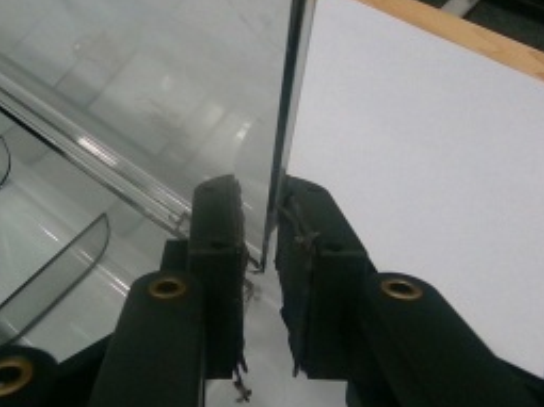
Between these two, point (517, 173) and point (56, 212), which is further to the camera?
point (517, 173)

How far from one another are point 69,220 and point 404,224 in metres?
0.145

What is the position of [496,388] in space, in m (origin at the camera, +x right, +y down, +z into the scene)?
(0.025, 0.021, 0.057)

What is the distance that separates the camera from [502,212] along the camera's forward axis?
229 mm

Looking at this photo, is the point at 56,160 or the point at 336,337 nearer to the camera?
the point at 336,337

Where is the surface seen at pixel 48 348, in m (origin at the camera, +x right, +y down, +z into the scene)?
(-0.078, 0.051, 0.153)

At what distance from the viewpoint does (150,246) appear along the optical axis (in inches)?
6.28

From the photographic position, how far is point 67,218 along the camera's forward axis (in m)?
0.184

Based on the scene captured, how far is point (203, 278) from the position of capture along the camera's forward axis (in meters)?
0.076

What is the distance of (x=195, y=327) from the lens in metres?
0.062

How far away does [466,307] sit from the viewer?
19.6cm

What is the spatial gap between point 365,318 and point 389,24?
0.276 metres

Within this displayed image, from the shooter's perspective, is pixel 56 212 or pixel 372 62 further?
pixel 372 62

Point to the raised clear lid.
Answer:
[289, 90]

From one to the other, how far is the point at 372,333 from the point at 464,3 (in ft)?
5.508

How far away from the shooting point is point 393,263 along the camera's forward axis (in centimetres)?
20.2

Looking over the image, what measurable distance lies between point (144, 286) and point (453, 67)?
0.271 meters

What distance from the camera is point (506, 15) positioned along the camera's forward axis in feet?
5.082
